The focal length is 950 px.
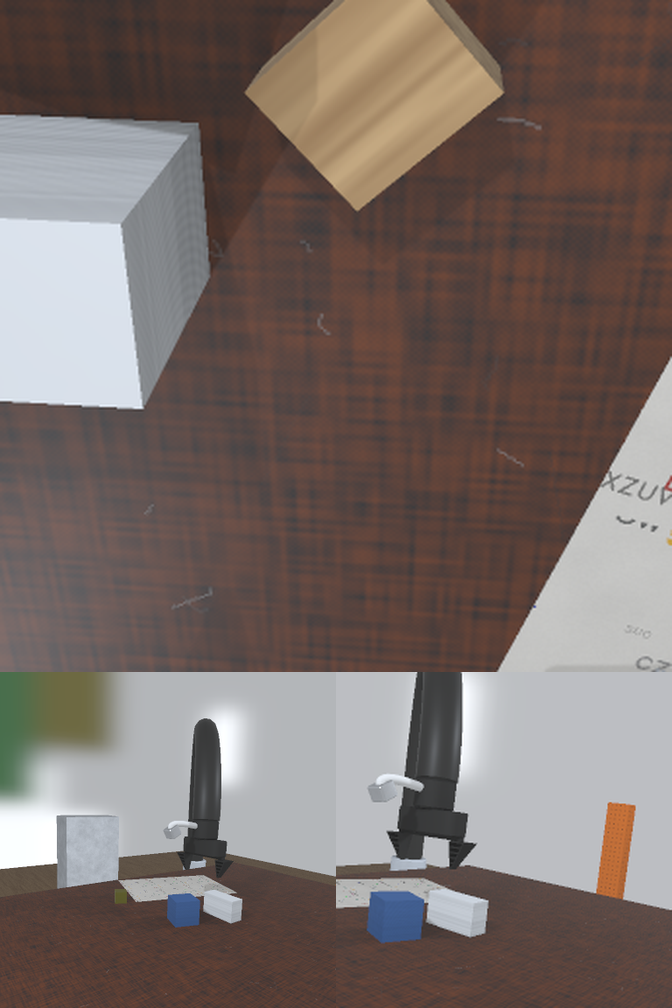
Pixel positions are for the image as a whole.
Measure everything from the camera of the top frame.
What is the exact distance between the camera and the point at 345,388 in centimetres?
20.8

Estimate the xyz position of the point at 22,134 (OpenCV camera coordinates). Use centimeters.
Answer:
(-5.7, -3.7, 17.4)

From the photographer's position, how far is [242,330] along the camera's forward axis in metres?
0.20

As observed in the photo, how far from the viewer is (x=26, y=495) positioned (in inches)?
9.23

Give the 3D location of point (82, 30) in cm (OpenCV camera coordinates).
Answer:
(-4.6, -5.6, 17.5)

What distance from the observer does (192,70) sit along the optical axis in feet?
0.58

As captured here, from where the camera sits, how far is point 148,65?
0.18 metres

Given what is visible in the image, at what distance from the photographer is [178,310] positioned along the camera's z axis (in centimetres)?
17.5

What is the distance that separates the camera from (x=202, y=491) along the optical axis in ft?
0.75

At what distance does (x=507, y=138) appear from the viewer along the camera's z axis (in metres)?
0.18
